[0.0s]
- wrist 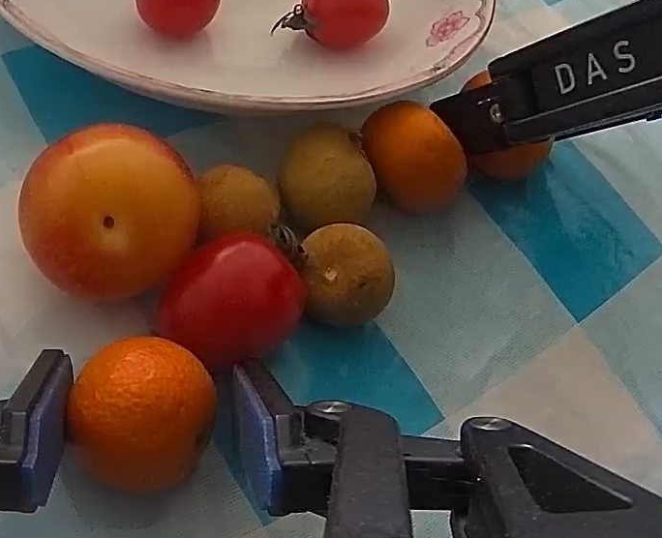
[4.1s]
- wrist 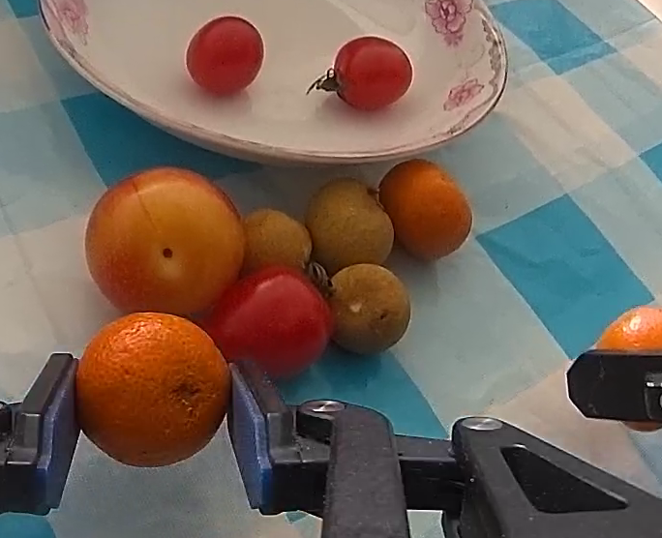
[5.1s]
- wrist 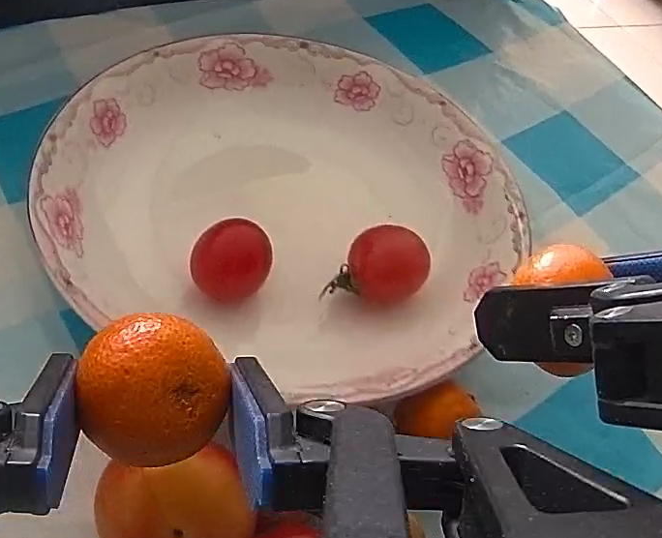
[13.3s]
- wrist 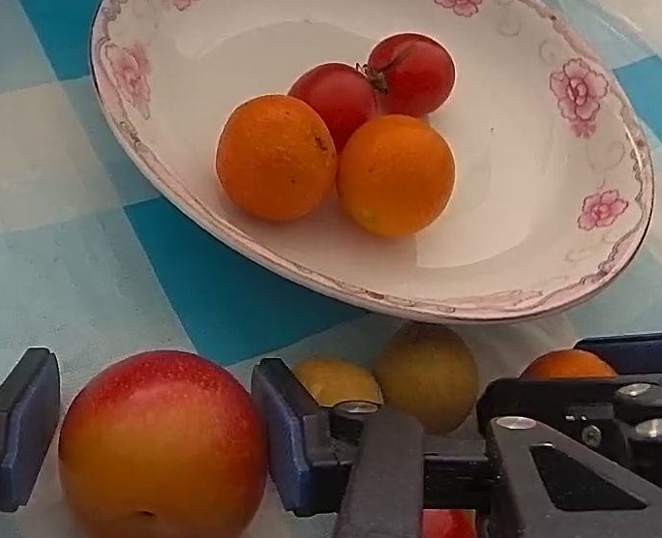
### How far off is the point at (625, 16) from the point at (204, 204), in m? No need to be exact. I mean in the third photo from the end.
0.31

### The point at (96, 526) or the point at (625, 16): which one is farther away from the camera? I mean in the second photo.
point at (625, 16)

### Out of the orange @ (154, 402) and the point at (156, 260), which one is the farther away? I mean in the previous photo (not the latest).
point at (156, 260)

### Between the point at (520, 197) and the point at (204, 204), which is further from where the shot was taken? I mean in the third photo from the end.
point at (520, 197)

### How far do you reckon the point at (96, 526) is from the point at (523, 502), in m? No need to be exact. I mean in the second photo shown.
0.12

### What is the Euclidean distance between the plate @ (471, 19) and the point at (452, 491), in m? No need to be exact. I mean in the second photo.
0.24

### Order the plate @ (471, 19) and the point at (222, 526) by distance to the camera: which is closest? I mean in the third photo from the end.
point at (222, 526)

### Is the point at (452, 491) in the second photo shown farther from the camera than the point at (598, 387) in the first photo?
no

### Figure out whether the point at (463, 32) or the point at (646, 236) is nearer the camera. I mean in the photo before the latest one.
point at (646, 236)

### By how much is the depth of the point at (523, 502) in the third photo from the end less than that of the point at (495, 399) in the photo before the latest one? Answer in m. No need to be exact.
0.18

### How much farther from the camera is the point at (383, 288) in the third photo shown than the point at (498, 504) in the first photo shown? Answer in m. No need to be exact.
0.17

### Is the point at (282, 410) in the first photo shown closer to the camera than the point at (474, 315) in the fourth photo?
yes

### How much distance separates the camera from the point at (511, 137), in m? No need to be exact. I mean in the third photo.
0.35

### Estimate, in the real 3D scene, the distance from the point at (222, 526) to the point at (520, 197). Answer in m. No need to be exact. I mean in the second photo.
0.17

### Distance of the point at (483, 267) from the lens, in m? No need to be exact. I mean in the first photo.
0.22

